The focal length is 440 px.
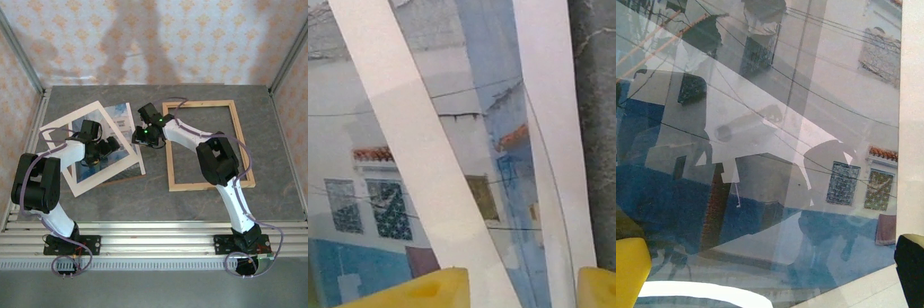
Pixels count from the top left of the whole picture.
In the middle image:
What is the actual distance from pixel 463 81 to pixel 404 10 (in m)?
0.03

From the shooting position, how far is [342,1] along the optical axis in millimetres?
150

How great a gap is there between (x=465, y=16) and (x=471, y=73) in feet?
0.05

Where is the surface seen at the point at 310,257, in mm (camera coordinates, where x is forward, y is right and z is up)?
(193, -61, -42)

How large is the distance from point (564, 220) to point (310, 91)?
0.352 feet

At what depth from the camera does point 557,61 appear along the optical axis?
106mm

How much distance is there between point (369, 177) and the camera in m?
0.16

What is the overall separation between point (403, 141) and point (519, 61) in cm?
5.1

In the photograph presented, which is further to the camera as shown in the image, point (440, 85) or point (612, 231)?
point (440, 85)

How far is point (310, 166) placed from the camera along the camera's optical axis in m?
0.18

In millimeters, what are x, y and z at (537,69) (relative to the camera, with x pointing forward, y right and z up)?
(110, 19, 22)

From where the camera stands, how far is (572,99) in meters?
0.11

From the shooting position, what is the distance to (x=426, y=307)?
0.08 m

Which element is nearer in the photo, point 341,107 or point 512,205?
point 512,205

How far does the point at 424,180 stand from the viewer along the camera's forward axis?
143 millimetres

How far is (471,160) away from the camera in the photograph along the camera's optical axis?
0.13m
